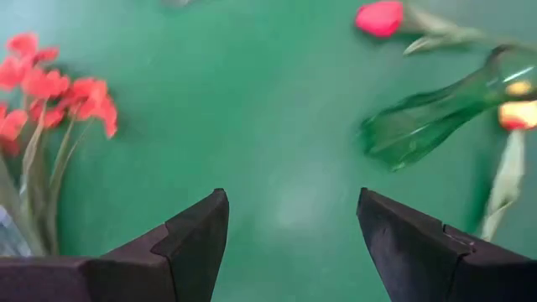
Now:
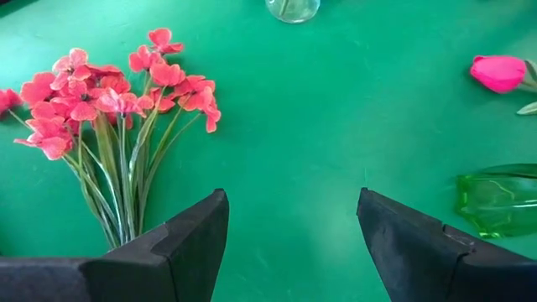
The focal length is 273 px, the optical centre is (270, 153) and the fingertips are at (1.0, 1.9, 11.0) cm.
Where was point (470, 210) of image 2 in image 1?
[378, 148]
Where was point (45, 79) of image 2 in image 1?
out of view
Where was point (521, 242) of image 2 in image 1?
[421, 163]
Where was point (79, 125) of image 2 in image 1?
out of view
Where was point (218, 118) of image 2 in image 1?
[113, 120]
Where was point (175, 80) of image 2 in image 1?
[58, 89]
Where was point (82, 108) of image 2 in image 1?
out of view
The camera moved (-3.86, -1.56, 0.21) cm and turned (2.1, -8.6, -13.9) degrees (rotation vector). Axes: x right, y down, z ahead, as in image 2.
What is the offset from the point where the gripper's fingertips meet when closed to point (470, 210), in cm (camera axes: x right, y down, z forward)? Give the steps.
Match in image 1: (378, 148)
Lens distortion: small
With the camera's turn undone = (378, 148) rotated by (-2.1, 8.6, 13.9) degrees = (425, 191)
Parallax in x = 425 - 470 = -45 px
Pixels from centre = 425 - 270 = 155 px
Depth = (focal length × move right - pixels from centre × move ahead) / parallax = (273 × (-3.86) - 155 × 0.21) / (-45) = (-1053.78 - 32.55) / (-45) = -1086.33 / (-45) = 24.1 cm
Right of the camera ≈ 17.9 cm
Down from the camera ≈ 5.1 cm
From the fingertips = (right, down, depth) - fingertips = (17.9, 5.1, 24.1) - (1.0, 1.9, 11.0) = (16.9, 3.2, 13.1) cm
Between the fingers? no
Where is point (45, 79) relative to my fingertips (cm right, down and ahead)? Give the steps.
Match in image 1: out of view, so can't triangulate
Depth by eye ≈ 24.0 cm
Right of the camera ≈ -20.1 cm
Down from the camera ≈ -6.6 cm
From the fingertips = (right, down, depth) - fingertips = (-20.1, -6.6, 24.0) - (1.0, 1.9, 11.0) = (-21.1, -8.5, 13.0) cm
Between the fingers? no
